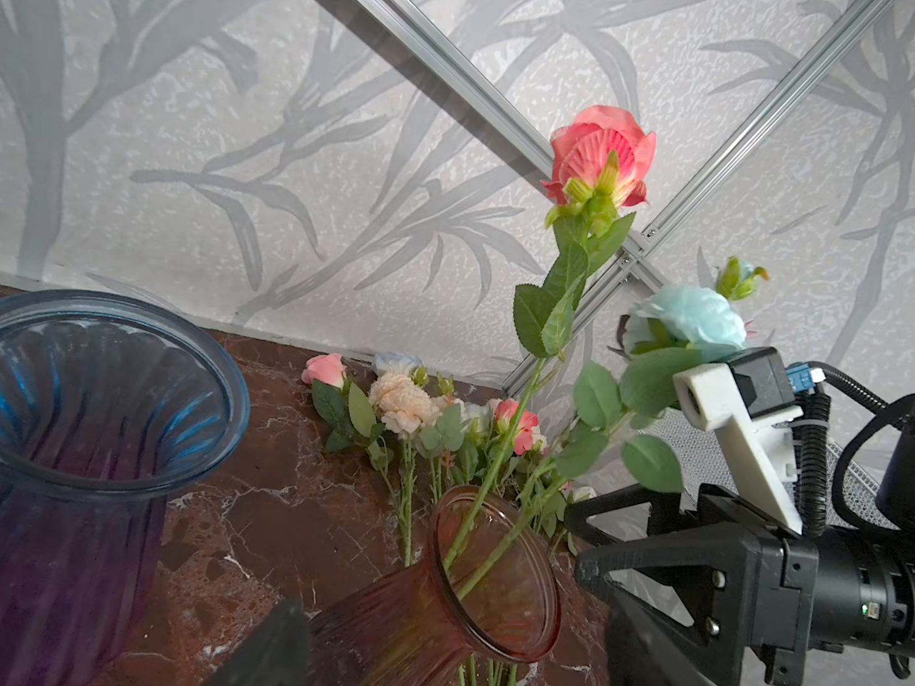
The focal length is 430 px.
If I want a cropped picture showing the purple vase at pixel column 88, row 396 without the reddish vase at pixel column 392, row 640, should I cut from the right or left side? Right.
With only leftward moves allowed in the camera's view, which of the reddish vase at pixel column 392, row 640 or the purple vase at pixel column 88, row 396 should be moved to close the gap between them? The reddish vase.
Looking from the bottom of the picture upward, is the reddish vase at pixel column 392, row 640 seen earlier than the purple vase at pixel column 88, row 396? Yes.
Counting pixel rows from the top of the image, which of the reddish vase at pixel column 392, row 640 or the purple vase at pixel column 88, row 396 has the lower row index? The purple vase.
